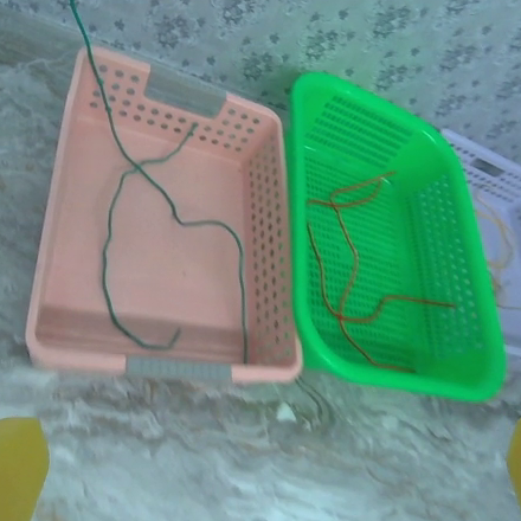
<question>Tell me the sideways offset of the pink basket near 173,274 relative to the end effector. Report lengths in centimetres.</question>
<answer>10.0 centimeters left.</answer>
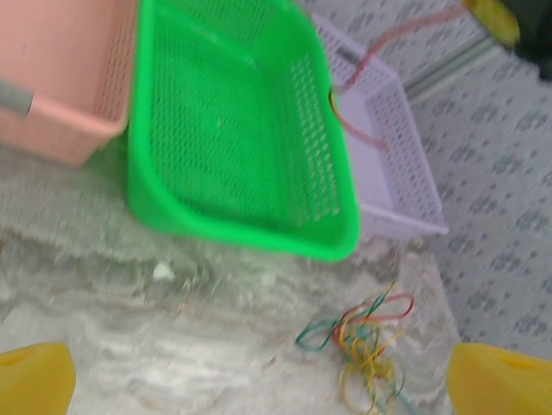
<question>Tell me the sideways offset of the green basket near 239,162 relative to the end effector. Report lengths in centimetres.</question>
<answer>2.4 centimeters left.</answer>
